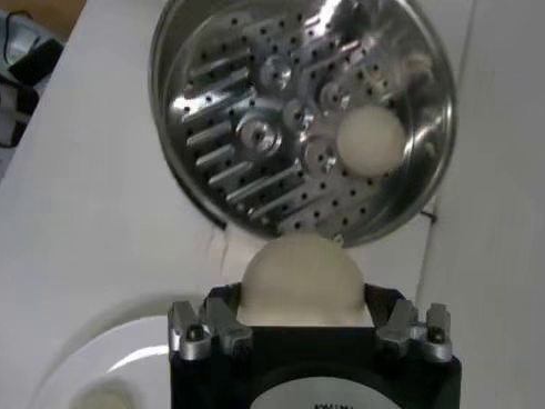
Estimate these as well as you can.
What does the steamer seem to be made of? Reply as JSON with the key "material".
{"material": "metal"}
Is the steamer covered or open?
The steamer is open, with no lid on it.
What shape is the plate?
The plate is round.
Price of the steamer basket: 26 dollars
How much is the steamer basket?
26 dollars
how far between the held bun located at (301, 278) and the steamer located at (299, 112)
Roughly is fine.
About 9 inches.
i need the depth for point (18, 70)
Roughly is fine.
About 39 inches.
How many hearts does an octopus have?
An octopus has three hearts.
